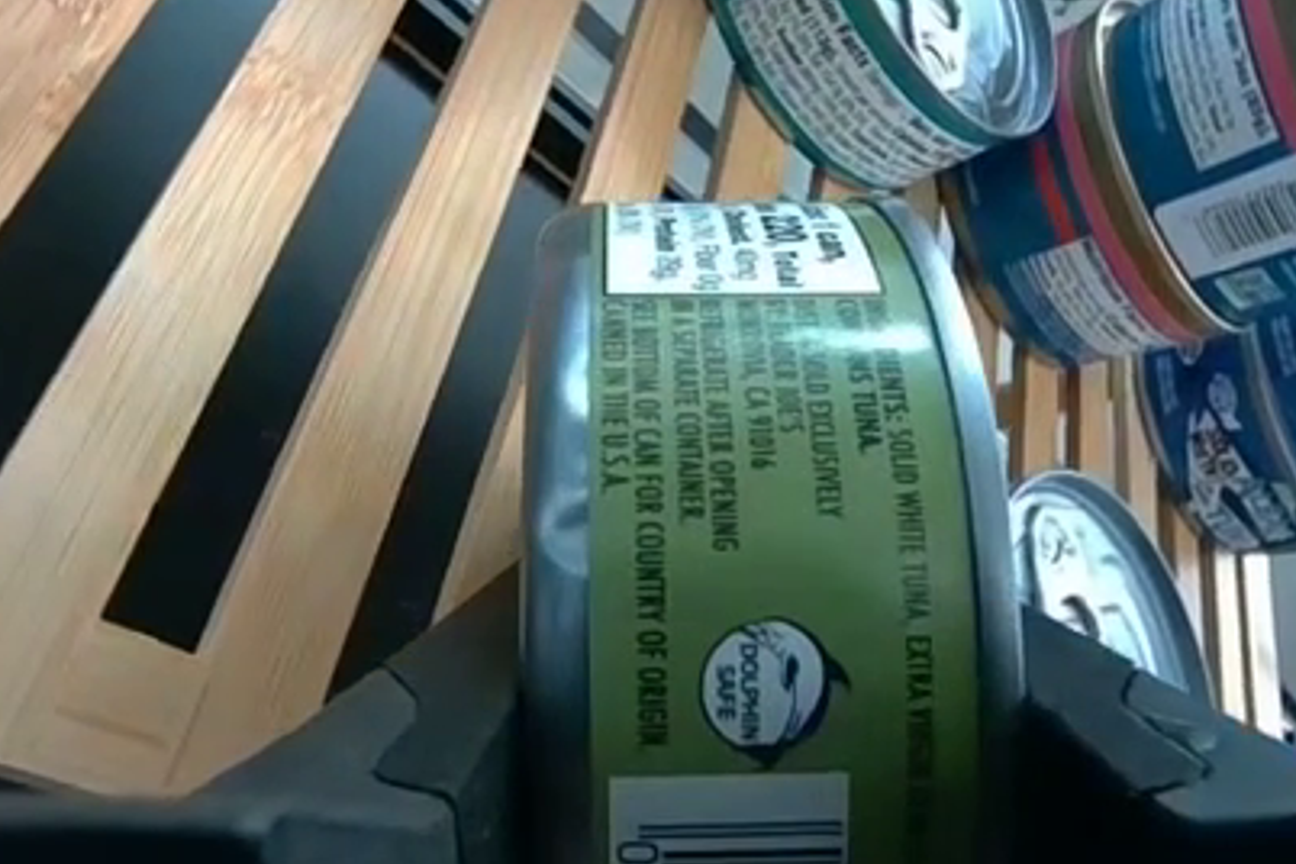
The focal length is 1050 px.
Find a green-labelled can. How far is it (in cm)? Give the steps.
Position in the image: (775, 662)
Edges: (527, 585), (1010, 585)
Size in the image = 1010 - 527 = 483 px
Real size ≈ 3.4 cm
Distance from the camera = focal length · real size / size in the image = 1050 · 3.4 / 483 = 7.4 cm
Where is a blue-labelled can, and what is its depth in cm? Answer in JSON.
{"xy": [1262, 91], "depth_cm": 20.2}
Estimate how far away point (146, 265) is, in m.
0.118
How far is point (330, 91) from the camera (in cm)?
14.0
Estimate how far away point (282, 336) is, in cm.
13.6
